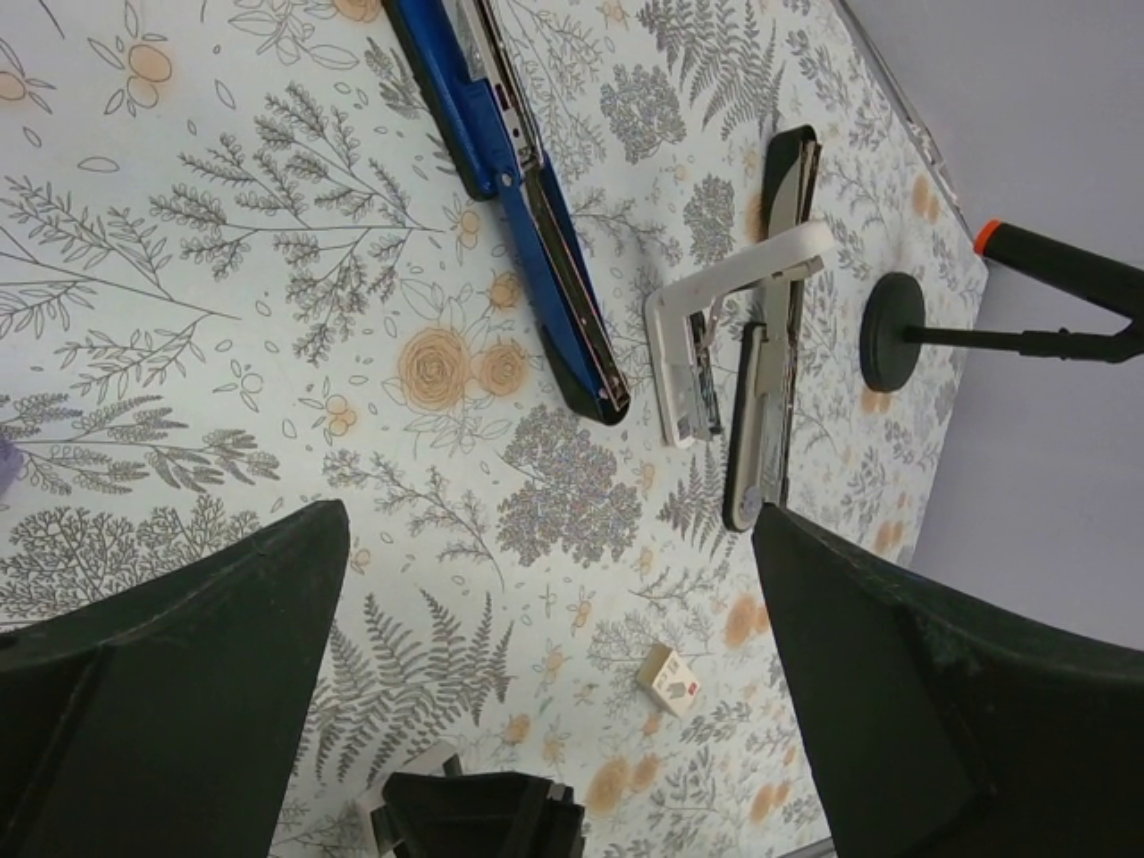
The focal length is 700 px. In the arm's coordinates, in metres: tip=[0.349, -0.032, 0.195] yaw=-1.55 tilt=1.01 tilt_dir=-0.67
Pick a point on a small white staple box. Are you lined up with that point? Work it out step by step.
Small white staple box: at (665, 678)
Spot straight below the gripper: (234, 428)
Offset right in the picture ≈ 0.269 m
Offset up in the picture ≈ -0.203 m
Picture right, in the arm's axes = (cos(yaw), sin(yaw)) = (cos(-1.55), sin(-1.55)) = (0.021, -1.000)
Picture up, in the arm's axes = (-sin(yaw), cos(yaw)) = (1.000, 0.021)
Move = offset right × picture right + offset up × picture up = 0.269 × (0.021, -1.000) + (-0.203) × (1.000, 0.021) = (-0.197, -0.273) m
Goal = tip + move = (0.349, -0.032) + (-0.197, -0.273) = (0.152, -0.305) m
Distance to move = √((-0.197)² + (-0.273)²) = 0.337 m
Lined up (within 0.02 m)? 0.337 ≥ 0.02, so no
